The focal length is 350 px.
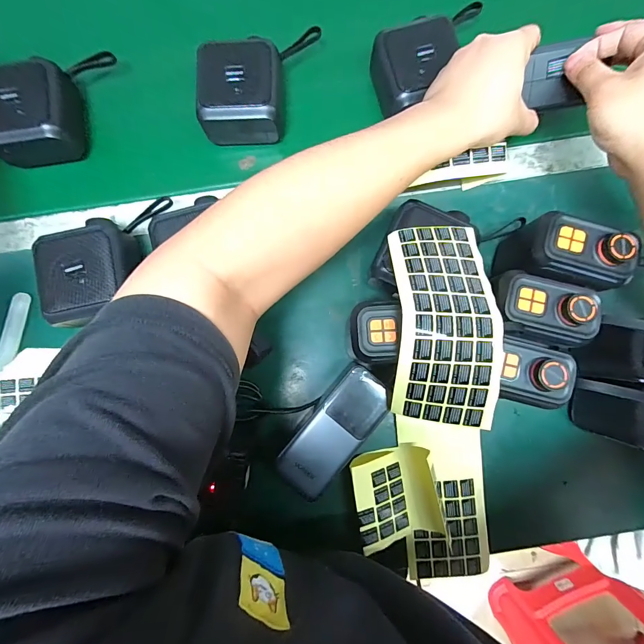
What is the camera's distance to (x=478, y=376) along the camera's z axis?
0.286 m

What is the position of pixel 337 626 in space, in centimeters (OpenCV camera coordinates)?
(1.0, 18.4, 20.8)

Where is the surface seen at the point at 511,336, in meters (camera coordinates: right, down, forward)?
(0.161, 0.012, 0.293)

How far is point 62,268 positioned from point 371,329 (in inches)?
11.76

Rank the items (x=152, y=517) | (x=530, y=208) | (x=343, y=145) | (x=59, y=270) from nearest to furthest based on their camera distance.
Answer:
1. (x=152, y=517)
2. (x=343, y=145)
3. (x=59, y=270)
4. (x=530, y=208)

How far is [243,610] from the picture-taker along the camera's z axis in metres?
0.189

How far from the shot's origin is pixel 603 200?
39.1 cm

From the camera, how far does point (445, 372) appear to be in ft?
0.936

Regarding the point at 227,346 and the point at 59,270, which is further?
the point at 59,270

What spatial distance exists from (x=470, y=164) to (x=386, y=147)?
0.127 m

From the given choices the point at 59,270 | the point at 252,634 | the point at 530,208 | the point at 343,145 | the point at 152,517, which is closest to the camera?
the point at 152,517

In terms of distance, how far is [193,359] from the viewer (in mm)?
179

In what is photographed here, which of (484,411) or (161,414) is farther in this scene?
(484,411)

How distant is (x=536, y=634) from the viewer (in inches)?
35.59

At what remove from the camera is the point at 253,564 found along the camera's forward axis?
22.6 cm

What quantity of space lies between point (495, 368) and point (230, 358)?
0.213 metres

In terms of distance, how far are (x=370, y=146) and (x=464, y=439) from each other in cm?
30.1

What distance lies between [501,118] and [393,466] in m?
0.338

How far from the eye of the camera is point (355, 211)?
0.825ft

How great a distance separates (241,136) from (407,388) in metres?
0.319

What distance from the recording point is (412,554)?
14.15 inches

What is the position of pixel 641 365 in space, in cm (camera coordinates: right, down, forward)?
(27.1, 3.7, 29.3)
